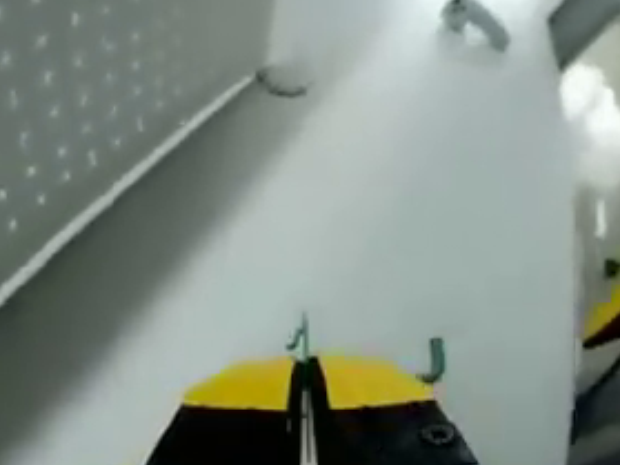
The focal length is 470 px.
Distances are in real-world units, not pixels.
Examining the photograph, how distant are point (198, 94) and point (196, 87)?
1.2cm

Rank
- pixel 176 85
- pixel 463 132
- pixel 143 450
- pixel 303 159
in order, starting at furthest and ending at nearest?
pixel 463 132 > pixel 303 159 > pixel 176 85 > pixel 143 450

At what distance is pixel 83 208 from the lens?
32.0 centimetres

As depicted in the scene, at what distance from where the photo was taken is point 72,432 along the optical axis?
22.9 cm

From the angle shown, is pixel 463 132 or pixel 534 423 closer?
pixel 534 423

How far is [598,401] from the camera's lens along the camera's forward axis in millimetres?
280

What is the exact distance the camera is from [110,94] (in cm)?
28.9

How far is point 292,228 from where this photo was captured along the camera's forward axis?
0.364 meters

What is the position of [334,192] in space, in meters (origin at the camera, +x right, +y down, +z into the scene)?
(0.021, -0.034, 0.398)

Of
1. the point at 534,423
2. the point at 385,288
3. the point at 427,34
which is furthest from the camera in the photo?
the point at 427,34

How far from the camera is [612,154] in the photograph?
6.949 ft

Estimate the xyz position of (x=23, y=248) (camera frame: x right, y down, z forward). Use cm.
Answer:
(-18.8, 1.9, 27.3)

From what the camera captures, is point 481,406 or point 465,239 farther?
point 465,239

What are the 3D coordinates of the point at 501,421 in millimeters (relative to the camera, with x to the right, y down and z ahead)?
(123, 129, 277)

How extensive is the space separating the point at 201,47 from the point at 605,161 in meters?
2.335

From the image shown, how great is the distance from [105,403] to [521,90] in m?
0.618

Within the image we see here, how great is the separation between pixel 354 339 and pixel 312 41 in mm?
419

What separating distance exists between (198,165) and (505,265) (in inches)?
10.68

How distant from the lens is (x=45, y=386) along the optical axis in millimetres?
241

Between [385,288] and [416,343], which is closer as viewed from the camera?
[416,343]

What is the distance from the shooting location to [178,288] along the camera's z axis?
310mm

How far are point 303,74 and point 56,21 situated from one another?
1.105 ft

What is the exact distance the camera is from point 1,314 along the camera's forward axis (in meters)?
0.261
